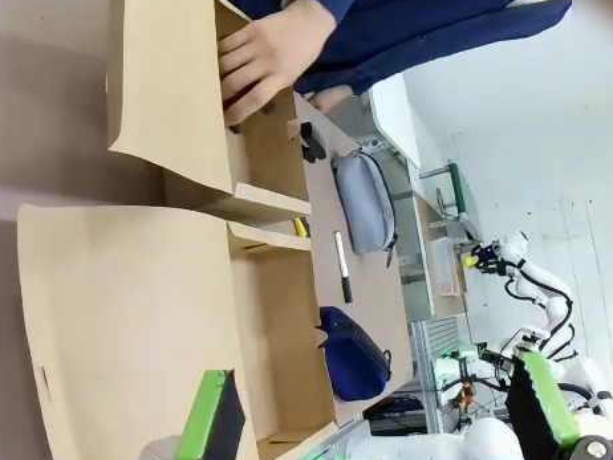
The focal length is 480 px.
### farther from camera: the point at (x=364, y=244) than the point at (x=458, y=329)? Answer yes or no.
No

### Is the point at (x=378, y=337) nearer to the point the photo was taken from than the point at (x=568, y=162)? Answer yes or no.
Yes

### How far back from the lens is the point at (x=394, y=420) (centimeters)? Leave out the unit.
247

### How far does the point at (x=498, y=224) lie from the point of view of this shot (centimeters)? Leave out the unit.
337

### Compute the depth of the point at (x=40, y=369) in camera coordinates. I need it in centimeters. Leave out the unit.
26

